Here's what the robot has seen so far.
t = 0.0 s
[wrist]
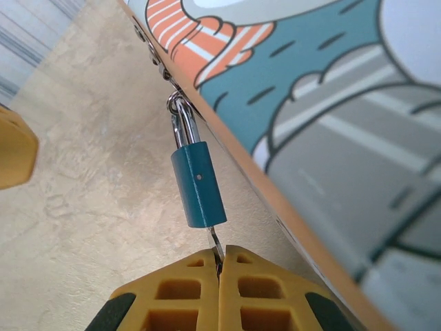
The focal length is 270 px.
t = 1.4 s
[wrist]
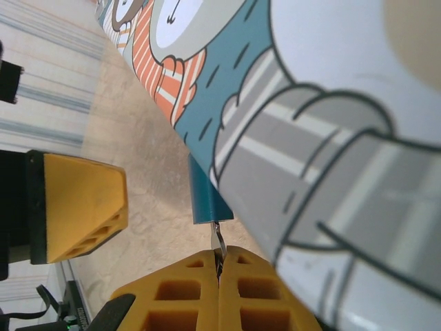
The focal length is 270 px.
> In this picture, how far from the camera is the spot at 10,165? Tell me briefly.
Close to 14.6 cm.
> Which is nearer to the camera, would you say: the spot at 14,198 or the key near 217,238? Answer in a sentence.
It's the key near 217,238.
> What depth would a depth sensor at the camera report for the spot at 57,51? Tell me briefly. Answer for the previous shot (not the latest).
43.9 cm.
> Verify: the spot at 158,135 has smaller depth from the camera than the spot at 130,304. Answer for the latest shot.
no
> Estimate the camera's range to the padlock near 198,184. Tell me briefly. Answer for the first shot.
Around 7.7 cm.
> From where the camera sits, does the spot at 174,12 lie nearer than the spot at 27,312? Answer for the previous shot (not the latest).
yes
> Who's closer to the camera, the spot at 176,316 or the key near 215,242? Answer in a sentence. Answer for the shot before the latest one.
It's the spot at 176,316.
